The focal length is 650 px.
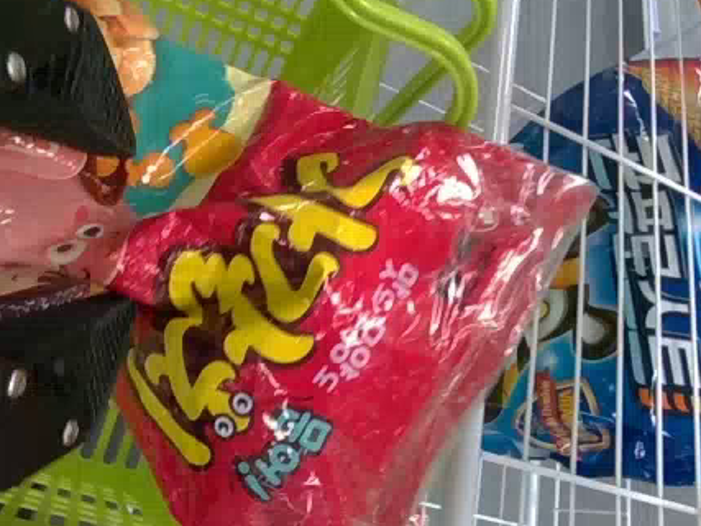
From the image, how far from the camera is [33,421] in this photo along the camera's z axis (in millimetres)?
126

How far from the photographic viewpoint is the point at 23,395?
12.3 cm

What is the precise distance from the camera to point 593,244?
0.413 m

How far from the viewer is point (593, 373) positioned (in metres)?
0.392

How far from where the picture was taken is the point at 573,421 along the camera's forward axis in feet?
1.271

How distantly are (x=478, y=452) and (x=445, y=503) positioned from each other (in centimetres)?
2.1

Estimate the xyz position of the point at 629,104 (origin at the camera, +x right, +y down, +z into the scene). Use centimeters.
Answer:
(18.2, -10.3, 41.1)

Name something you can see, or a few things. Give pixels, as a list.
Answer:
- red snack bag [320, 275]

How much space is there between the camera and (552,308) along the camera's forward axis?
420 millimetres

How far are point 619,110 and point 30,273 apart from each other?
1.192 feet

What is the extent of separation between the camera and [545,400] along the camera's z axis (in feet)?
1.340

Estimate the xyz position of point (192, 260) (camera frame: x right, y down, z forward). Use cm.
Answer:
(-3.8, -0.1, 15.9)

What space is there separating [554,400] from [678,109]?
20.1 centimetres

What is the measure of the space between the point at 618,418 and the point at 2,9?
1.189ft

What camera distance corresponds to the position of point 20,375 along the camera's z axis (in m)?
0.121
